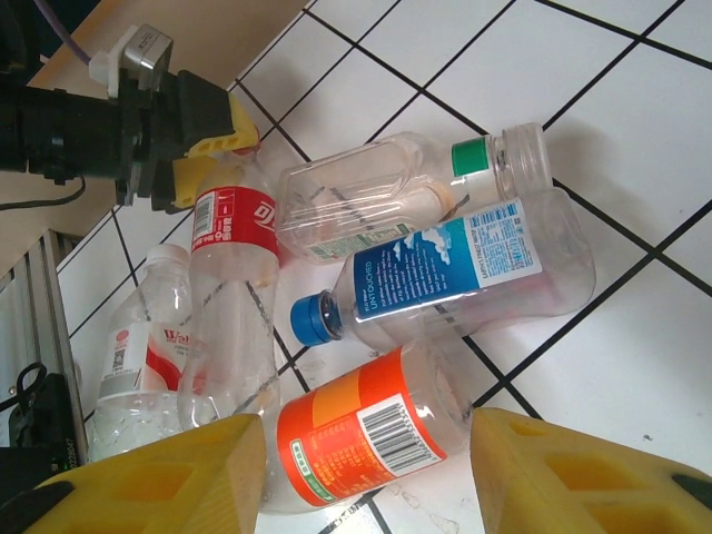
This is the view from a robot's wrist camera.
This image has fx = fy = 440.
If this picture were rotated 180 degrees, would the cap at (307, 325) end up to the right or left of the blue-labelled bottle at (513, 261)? Right
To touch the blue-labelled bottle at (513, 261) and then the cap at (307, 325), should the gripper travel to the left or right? Left
